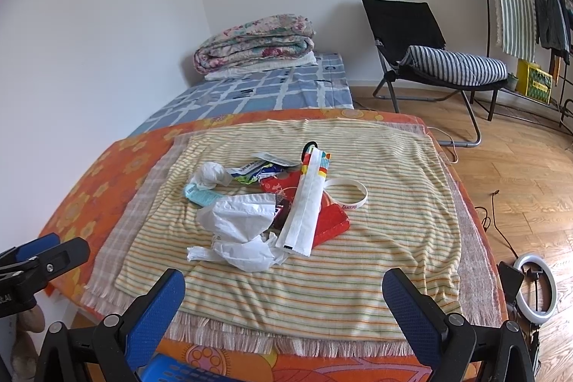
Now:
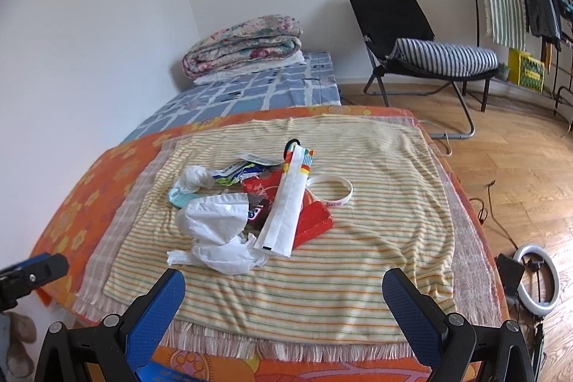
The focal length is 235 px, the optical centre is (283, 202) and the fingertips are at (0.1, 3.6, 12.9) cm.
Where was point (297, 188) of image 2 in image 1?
[316, 190]
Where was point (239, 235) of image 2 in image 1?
[260, 234]
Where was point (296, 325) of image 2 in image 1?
[313, 321]
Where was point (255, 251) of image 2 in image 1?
[275, 250]
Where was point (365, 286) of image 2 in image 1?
[379, 286]
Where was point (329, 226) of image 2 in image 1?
[346, 228]
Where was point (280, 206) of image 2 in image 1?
[300, 207]
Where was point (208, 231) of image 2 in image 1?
[233, 229]
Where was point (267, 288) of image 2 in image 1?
[285, 286]
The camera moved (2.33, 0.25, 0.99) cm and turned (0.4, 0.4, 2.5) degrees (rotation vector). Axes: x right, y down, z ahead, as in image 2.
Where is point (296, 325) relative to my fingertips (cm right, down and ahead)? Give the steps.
In image 1: (313, 321)
Lens distortion: too large to triangulate
Estimated depth ≈ 22.0 cm
Right of the camera ≈ 1.3 cm
Down from the camera ≈ 12.8 cm
Offset = (right, down, depth) - fingertips = (1.3, 12.8, 22.0) - (0.1, 3.6, 12.9) = (1.2, 9.2, 9.1) cm
Between the fingers? no
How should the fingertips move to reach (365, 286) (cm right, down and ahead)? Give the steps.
In image 1: (379, 286)
Lens distortion: too large to triangulate
Estimated depth ≈ 23.4 cm
Right of the camera ≈ 9.0 cm
Down from the camera ≈ 9.2 cm
Offset = (right, down, depth) - fingertips = (9.0, 9.2, 23.4) - (0.1, 3.6, 12.9) = (8.9, 5.6, 10.5) cm
Between the fingers? no
